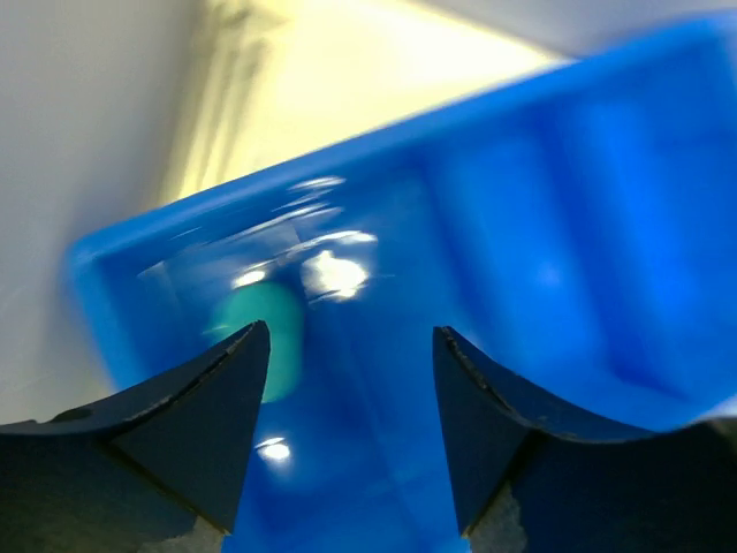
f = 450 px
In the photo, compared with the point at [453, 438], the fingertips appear higher.
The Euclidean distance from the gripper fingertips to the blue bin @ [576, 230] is 19.5 centimetres.
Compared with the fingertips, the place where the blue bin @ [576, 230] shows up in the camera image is higher.
